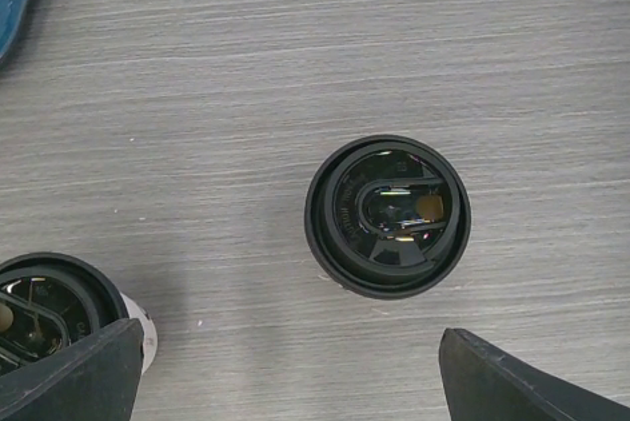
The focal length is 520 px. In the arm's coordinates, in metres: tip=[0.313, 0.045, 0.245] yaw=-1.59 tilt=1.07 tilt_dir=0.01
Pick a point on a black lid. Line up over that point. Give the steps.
Black lid: at (386, 206)
Going straight down, the gripper lands at: (306, 364)
Error right in the image: about 0.044 m
Error up in the image: about 0.076 m
Image right, in the arm's axes = (cos(yaw), sin(yaw)) = (cos(-1.59), sin(-1.59)) = (-0.019, -1.000)
Image up, in the arm's axes = (-sin(yaw), cos(yaw)) = (1.000, -0.019)
Move = error right * image right + error up * image up = 0.044 * (-0.019, -1.000) + 0.076 * (1.000, -0.019) = (0.075, -0.045) m
Target = tip + move = (0.313, 0.045) + (0.075, -0.045) = (0.388, 0.000) m
Length of the move = sqrt(0.075^2 + (-0.045)^2) = 0.087 m
Lined up already (within 0.02 m)? 0.087 >= 0.02, so no
